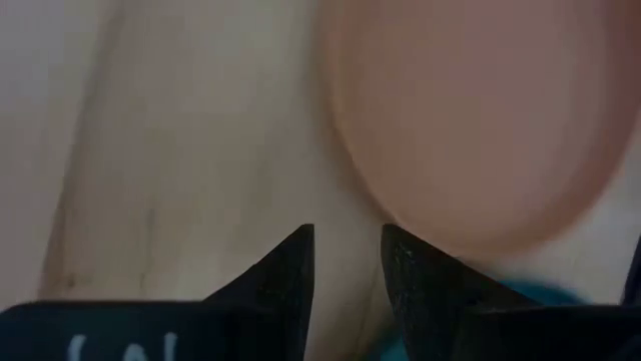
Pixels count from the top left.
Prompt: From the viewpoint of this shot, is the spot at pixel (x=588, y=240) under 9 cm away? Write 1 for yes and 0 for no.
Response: 0

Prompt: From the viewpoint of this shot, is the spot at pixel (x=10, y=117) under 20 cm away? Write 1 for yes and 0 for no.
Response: 1

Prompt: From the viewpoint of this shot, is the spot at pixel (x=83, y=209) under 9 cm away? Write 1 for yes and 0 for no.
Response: 0

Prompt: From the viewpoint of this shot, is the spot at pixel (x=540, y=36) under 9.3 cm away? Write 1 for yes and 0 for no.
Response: 0

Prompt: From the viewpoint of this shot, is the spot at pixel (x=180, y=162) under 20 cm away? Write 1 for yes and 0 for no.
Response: 1

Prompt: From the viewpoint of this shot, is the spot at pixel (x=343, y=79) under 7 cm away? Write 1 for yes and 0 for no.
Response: 0

